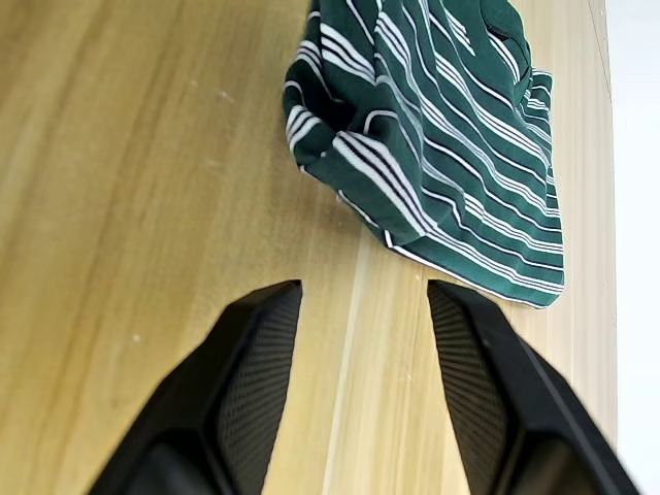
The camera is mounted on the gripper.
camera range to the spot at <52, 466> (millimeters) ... 89
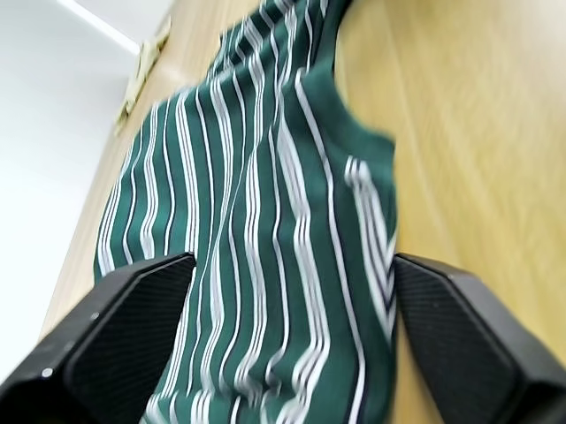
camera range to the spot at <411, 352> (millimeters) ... 90
